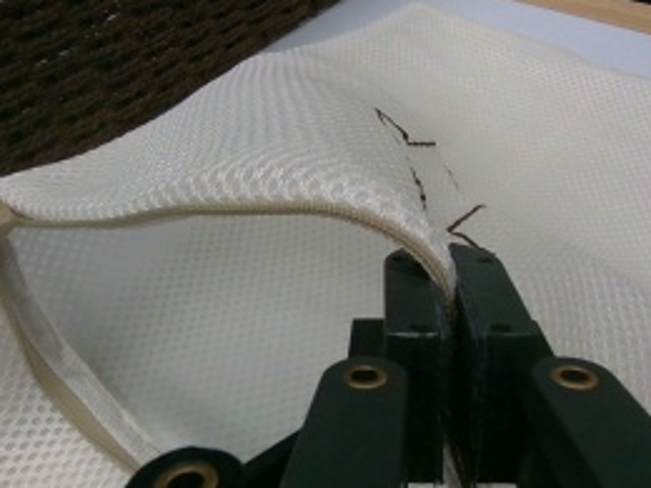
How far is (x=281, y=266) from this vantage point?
0.728 feet

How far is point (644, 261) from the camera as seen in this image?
20.4 centimetres

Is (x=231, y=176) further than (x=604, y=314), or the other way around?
(x=604, y=314)

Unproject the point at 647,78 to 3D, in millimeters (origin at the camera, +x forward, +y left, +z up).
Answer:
(280, -176, 91)

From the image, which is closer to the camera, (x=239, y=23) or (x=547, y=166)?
(x=547, y=166)

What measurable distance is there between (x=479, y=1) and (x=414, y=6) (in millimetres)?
57

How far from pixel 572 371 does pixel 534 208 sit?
178 millimetres

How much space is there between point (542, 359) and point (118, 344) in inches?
6.57

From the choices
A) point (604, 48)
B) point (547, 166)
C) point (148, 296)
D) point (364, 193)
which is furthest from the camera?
point (604, 48)

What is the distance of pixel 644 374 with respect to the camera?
165mm

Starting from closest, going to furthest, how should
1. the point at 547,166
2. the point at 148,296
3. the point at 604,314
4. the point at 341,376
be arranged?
the point at 341,376
the point at 604,314
the point at 148,296
the point at 547,166

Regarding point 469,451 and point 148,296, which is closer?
point 469,451

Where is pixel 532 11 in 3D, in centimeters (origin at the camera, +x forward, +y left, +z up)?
(37.0, -14.6, 16.4)

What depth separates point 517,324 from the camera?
0.253 feet

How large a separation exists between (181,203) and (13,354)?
10.1cm

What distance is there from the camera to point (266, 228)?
0.233 meters

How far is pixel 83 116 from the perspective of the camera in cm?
28.6

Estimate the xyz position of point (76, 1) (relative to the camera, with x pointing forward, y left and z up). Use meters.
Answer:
(0.262, 0.111, 0.110)

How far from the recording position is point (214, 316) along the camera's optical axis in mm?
211

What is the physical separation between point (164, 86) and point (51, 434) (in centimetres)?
20.1

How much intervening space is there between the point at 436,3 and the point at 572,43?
105 millimetres

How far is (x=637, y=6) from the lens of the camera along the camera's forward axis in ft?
1.282

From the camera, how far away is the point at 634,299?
183 mm
